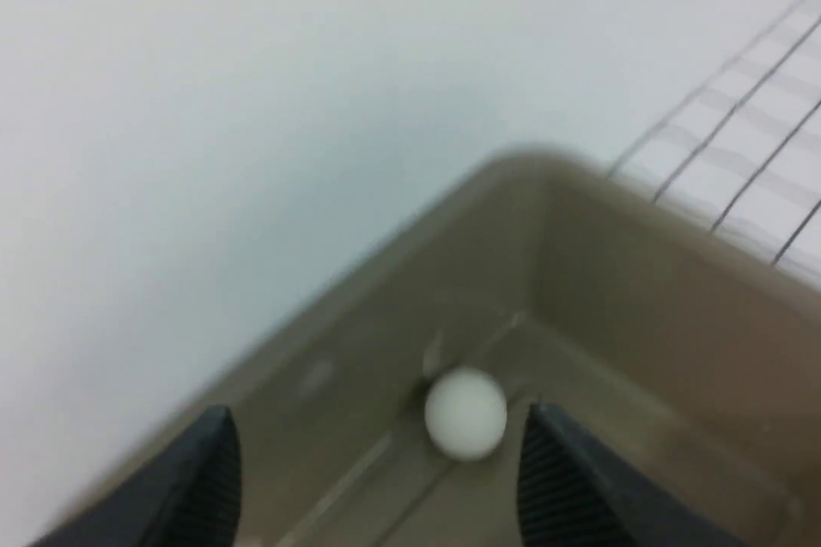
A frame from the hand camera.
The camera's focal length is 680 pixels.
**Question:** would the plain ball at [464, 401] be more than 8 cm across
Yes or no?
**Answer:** No

